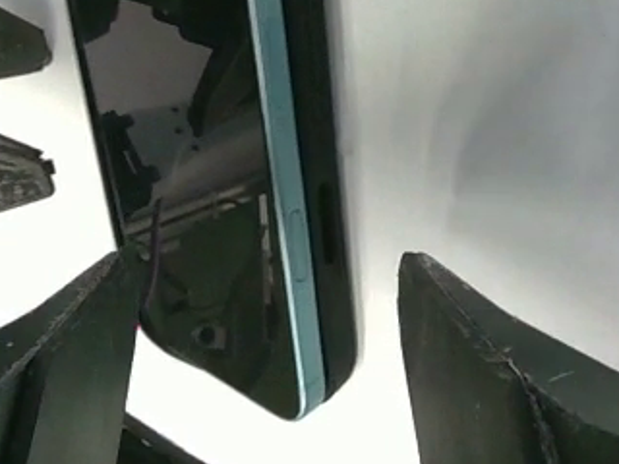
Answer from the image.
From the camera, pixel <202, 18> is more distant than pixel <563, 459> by 3.6 inches.
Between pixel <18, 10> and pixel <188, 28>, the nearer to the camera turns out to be pixel <188, 28>.
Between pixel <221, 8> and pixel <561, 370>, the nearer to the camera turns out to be pixel <561, 370>.
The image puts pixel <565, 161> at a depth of 5.5 inches.
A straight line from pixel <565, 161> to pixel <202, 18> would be 3.2 inches long.
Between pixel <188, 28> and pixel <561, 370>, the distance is 4.4 inches.
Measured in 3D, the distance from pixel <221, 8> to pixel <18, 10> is 4.0 inches.
